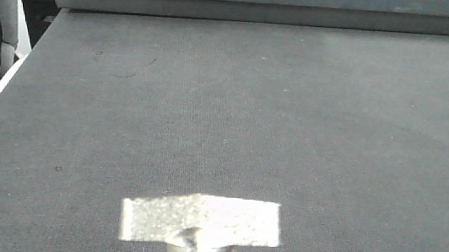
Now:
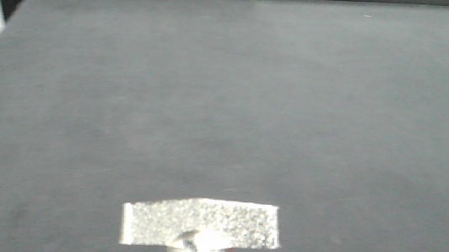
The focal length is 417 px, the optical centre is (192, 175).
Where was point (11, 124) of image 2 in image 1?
[17, 214]
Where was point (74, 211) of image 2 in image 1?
out of view
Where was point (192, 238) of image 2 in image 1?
moved
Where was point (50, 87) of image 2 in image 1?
[69, 155]
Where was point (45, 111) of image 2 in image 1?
[61, 194]
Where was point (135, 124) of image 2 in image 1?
hidden
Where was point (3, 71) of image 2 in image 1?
[15, 129]
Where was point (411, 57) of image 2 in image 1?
out of view
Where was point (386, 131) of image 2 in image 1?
out of view
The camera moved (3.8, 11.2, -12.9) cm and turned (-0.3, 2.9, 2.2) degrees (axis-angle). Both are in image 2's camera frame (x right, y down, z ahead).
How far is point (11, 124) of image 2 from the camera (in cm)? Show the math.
Same point in image 1: (17, 214)
Lens distortion: small
Corrected for the turn = (17, 214) rotated by (0.3, -2.9, -2.2) degrees = (-7, 220)
Shift in y = 220 - 124 = 96 px
Pixels from centre = 220 - 175 = 45 px
Depth = (focal length * move down - pixels from centre * move ahead) / shift = (417 * 11.2 - 45 * (-12.9)) / 96 = (4670.4 - (-580.5)) / 96 = 5250.9 / 96 = 54.7 cm
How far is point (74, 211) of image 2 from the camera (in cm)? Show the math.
Same point in image 1: out of view, so can't triangulate
Depth by eye: about 42.3 cm
